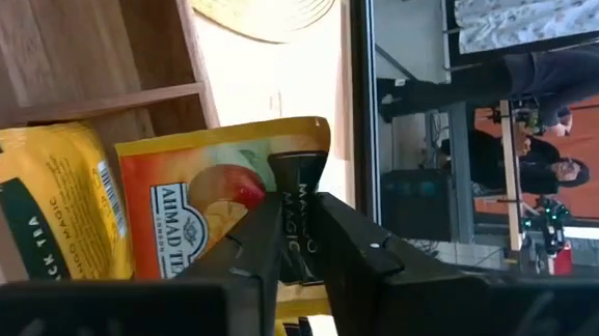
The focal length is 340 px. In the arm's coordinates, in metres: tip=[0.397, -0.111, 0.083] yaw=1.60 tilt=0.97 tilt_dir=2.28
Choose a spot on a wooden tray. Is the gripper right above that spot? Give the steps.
Wooden tray: pixel (98, 39)
Going straight down, the gripper lands at: (154, 212)
Offset right in the picture: about -0.038 m
Offset up in the picture: about 0.075 m
Picture right, in the arm's axes = (cos(yaw), sin(yaw)) = (cos(1.60), sin(1.60)) = (-0.029, 1.000)
Picture up, in the arm's axes = (-sin(yaw), cos(yaw)) = (-1.000, -0.029)
Move = offset right * picture right + offset up * picture up = -0.038 * (-0.029, 1.000) + 0.075 * (-1.000, -0.029) = (-0.074, -0.040) m
New position = tip + move = (0.397, -0.111) + (-0.074, -0.040) = (0.323, -0.151) m
Length of the move = sqrt((-0.074)^2 + (-0.040)^2) = 0.084 m
Lined up (within 0.02 m)? 0.084 >= 0.02, so no
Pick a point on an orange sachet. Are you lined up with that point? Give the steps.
Orange sachet: pixel (214, 208)
Going straight down, the gripper lands at: (154, 212)
Offset right in the picture: about -0.022 m (as if seen from straight overhead; perspective puts the point's pixel right of the landing spot)
Offset up in the picture: about 0.001 m
Picture right, in the arm's axes = (cos(yaw), sin(yaw)) = (cos(1.60), sin(1.60)) = (-0.029, 1.000)
Picture up, in the arm's axes = (-sin(yaw), cos(yaw)) = (-1.000, -0.029)
Move = offset right * picture right + offset up * picture up = -0.022 * (-0.029, 1.000) + 0.001 * (-1.000, -0.029) = (0.000, -0.022) m
New position = tip + move = (0.397, -0.111) + (0.000, -0.022) = (0.397, -0.133) m
Length of the move = sqrt(0.000^2 + (-0.022)^2) = 0.022 m
Lined up (within 0.02 m)? 0.022 >= 0.02, so no
